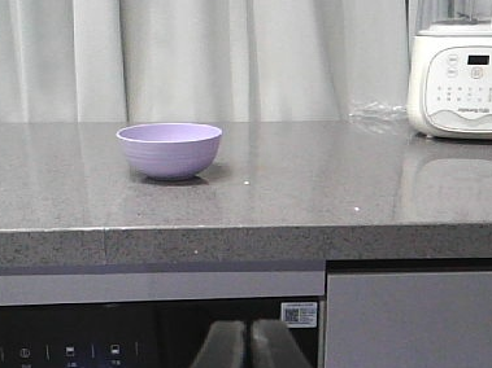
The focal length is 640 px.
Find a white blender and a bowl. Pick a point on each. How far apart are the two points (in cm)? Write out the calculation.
White blender: at (486, 4), depth ≈ 104.4 cm
Bowl: at (168, 150), depth ≈ 76.6 cm
Difference across the image ≈ 54.3 cm
Depth difference = 104.4 - 76.6 = 27.8 cm
Straight-line distance = √(difference across the image² + depth difference²) = √(54.3² + 27.8²) = 61.0 cm
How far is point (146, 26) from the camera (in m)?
1.228
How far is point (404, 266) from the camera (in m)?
0.689
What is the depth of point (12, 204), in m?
0.721
